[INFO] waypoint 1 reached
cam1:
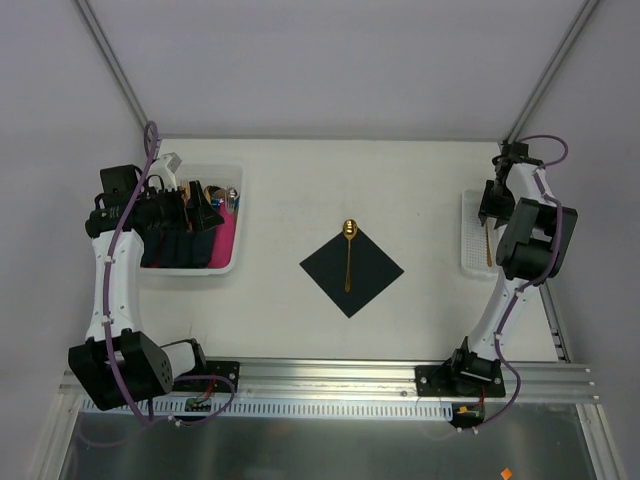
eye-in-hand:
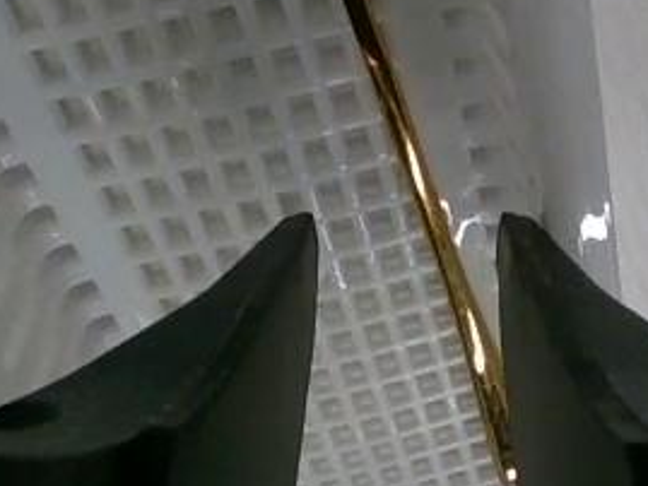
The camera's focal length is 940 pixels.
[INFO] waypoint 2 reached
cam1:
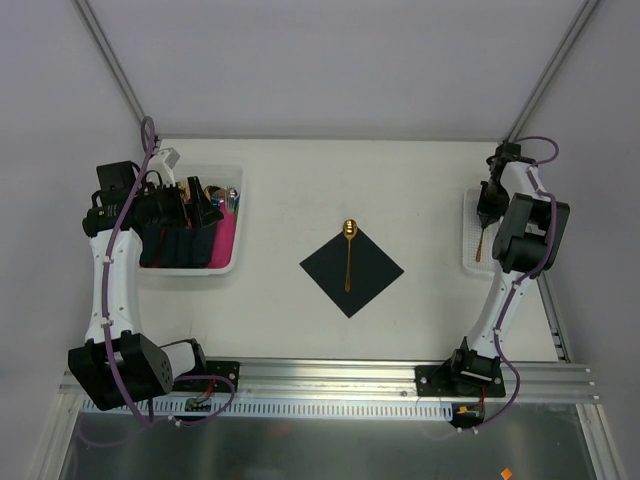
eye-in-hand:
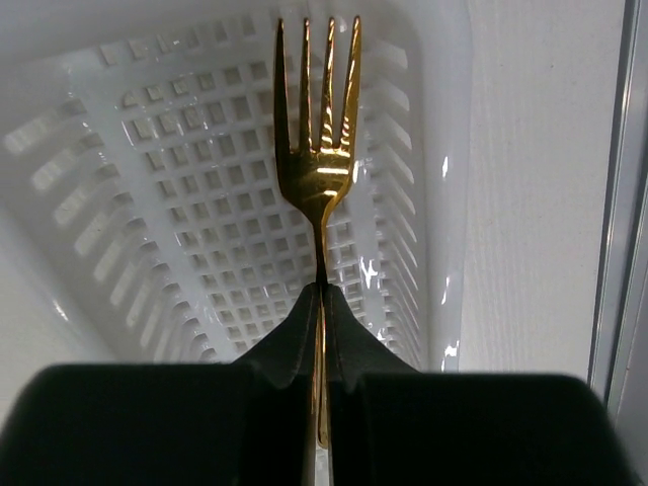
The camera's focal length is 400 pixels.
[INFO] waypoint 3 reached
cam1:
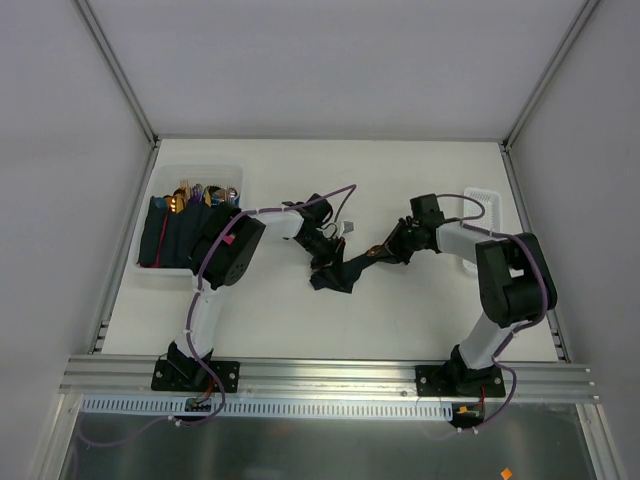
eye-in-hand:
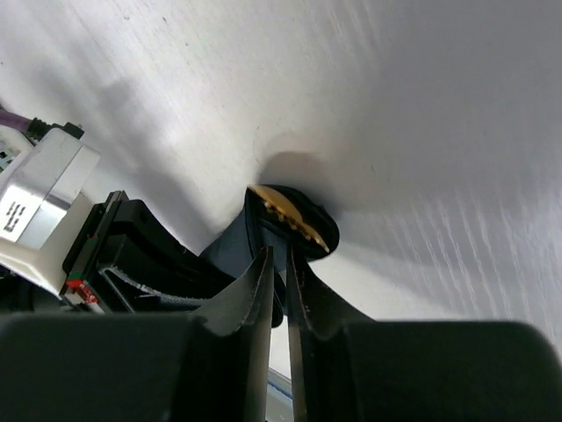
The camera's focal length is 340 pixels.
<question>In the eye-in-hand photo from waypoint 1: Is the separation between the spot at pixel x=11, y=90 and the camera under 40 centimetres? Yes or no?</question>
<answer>Yes</answer>
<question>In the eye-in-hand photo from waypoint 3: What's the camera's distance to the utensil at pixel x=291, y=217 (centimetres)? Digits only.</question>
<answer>12.8</answer>
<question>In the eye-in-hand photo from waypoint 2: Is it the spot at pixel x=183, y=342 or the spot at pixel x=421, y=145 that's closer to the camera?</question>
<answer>spot at pixel x=421, y=145</answer>
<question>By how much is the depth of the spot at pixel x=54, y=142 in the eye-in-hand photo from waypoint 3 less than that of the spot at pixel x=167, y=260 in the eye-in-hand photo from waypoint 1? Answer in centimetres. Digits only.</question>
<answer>4.1</answer>
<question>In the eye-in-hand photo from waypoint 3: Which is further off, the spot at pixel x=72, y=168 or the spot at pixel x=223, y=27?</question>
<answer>spot at pixel x=72, y=168</answer>
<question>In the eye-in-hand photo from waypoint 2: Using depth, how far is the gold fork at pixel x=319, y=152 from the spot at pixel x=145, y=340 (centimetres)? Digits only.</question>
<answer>10.5</answer>
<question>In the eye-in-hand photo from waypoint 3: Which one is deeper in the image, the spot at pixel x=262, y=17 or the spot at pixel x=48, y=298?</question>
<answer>spot at pixel x=48, y=298</answer>
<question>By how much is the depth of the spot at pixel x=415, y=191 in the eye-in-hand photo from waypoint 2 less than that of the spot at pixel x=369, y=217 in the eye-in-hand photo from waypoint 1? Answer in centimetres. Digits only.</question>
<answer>4.4</answer>
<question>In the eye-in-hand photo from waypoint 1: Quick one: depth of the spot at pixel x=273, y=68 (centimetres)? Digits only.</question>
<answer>15.9</answer>
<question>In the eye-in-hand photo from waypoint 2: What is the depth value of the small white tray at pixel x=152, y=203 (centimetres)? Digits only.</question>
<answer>13.1</answer>
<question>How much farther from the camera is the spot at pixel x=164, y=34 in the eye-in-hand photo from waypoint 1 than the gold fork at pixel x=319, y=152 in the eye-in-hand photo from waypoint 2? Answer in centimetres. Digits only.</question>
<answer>3.7</answer>
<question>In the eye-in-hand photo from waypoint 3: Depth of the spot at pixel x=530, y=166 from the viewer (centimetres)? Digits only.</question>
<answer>7.6</answer>
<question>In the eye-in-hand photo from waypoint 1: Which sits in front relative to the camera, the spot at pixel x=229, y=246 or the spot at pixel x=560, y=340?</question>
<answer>spot at pixel x=560, y=340</answer>
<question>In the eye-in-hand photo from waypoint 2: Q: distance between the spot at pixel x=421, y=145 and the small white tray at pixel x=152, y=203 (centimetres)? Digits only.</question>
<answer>9.1</answer>
